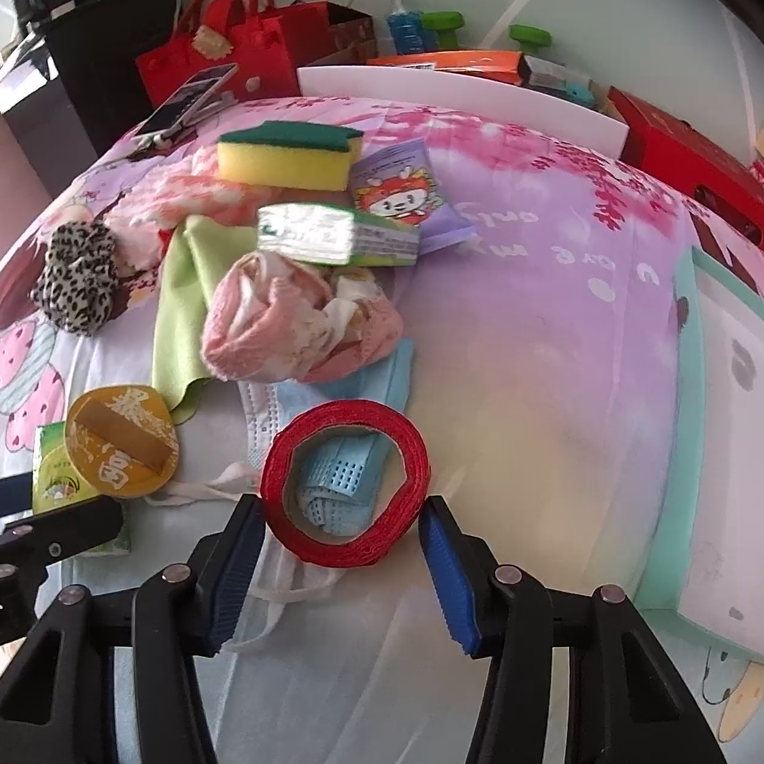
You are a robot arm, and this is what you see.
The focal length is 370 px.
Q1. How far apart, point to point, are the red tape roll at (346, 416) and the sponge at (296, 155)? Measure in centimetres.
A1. 14.4 centimetres

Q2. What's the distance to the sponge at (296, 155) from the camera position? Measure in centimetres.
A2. 16.1 centimetres

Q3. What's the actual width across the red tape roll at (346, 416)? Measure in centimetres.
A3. 5.0 centimetres

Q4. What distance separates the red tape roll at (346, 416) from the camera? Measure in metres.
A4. 0.112 metres

